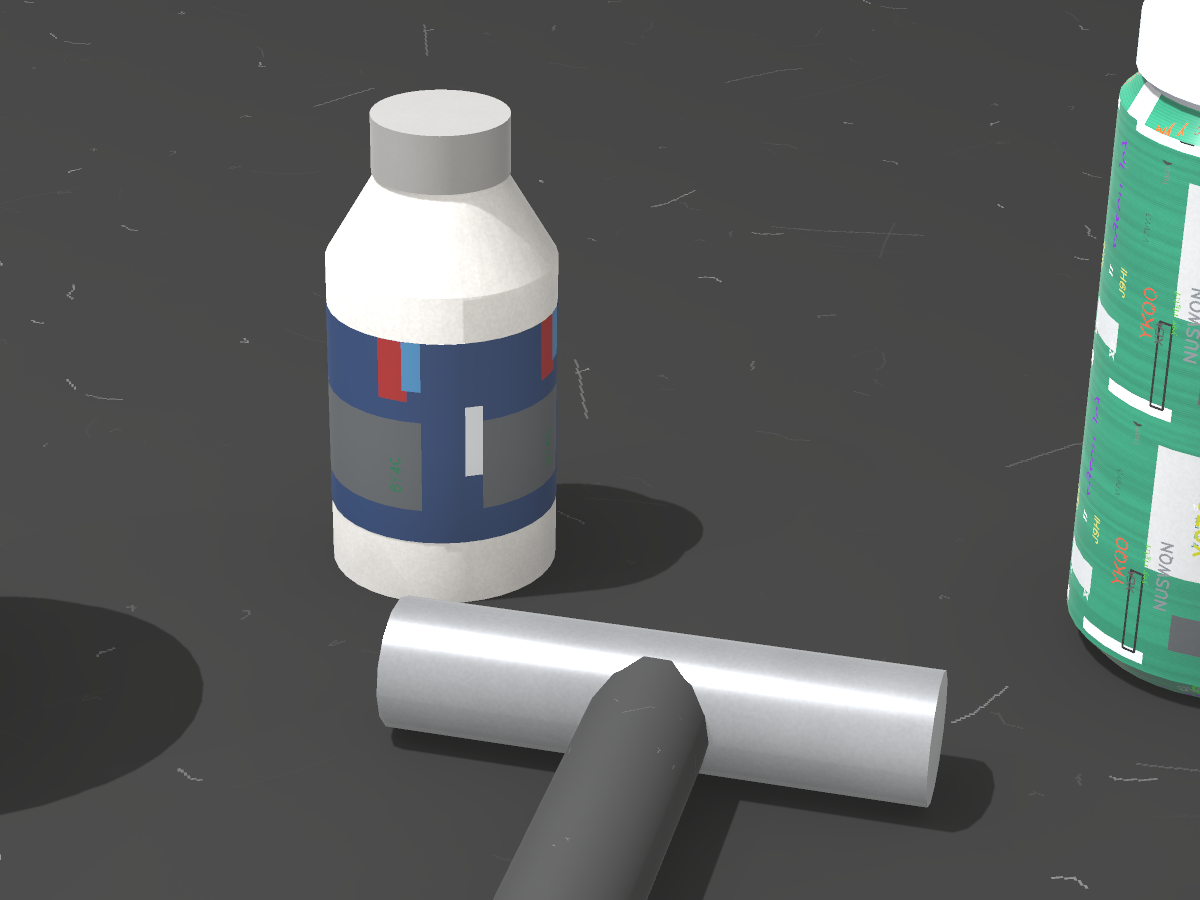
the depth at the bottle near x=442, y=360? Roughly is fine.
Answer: approx. 0.58 m
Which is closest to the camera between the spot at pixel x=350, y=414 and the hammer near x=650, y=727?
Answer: the hammer near x=650, y=727
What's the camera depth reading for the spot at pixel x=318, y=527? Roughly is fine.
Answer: approx. 0.64 m
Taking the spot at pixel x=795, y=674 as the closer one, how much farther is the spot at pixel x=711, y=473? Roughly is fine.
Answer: approx. 0.13 m
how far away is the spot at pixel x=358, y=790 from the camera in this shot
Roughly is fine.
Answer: approx. 0.54 m
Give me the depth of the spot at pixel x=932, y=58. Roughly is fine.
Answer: approx. 0.96 m
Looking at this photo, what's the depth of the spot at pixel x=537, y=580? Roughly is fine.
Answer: approx. 0.61 m
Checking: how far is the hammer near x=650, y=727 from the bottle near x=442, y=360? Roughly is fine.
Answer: approx. 0.11 m
